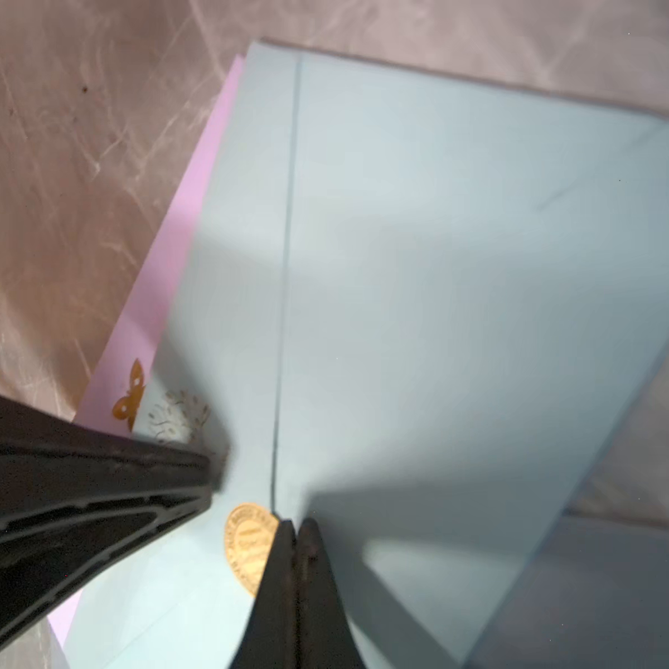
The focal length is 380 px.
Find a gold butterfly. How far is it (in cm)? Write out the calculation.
Location: (131, 397)
Edges: (121, 420), (140, 362)
Span in the image = sqrt((140 - 121)^2 + (420 - 362)^2) = 61 px
True span: about 2.3 cm
Distance = focal length * true span / span in the image = 380 * 2.3 / 61 = 14.3 cm
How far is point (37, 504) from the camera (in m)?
0.083
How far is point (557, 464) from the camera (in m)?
0.073
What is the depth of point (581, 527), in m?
0.072
